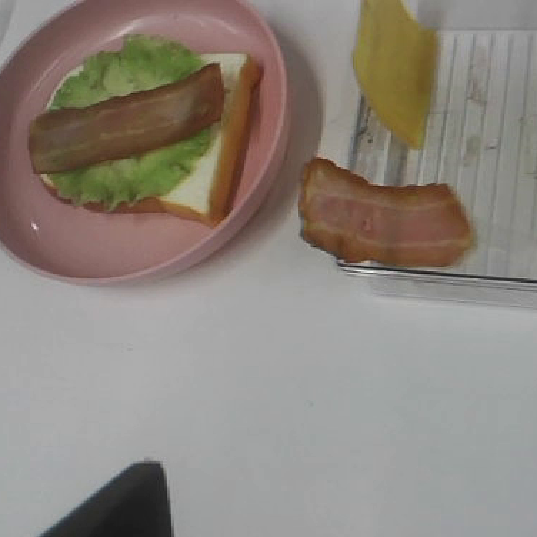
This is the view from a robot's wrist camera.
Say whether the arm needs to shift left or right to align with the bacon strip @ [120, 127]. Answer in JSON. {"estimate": "left"}
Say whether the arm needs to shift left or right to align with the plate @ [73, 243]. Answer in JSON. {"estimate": "left"}
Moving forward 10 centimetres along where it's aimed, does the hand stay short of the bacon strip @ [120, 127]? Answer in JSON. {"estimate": true}
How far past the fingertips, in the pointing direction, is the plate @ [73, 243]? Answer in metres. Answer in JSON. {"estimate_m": 0.322}
